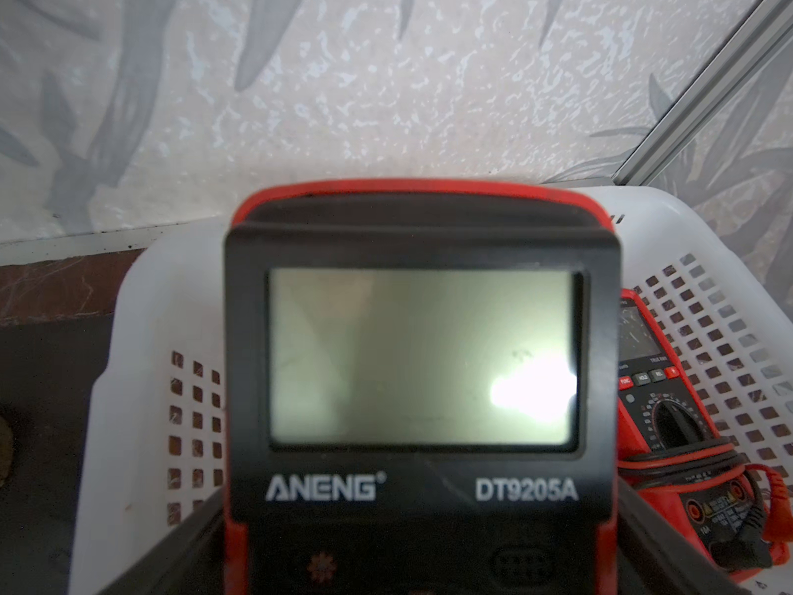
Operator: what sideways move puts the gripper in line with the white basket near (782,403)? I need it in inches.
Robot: 9.0 right
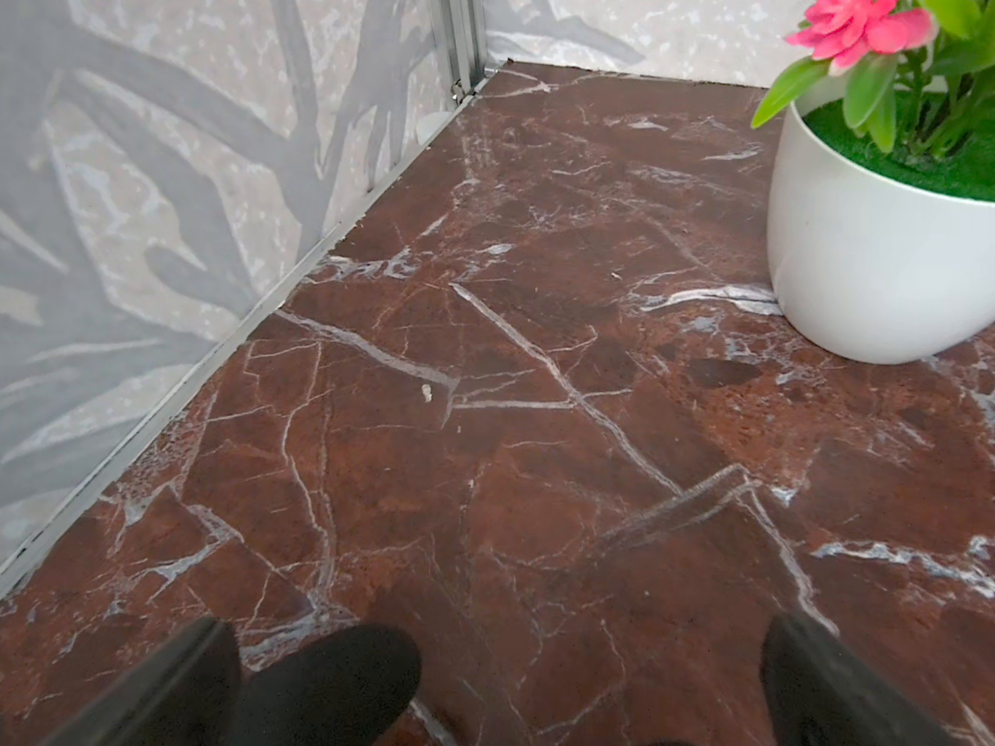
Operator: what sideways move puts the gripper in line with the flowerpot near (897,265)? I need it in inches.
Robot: 4.9 right
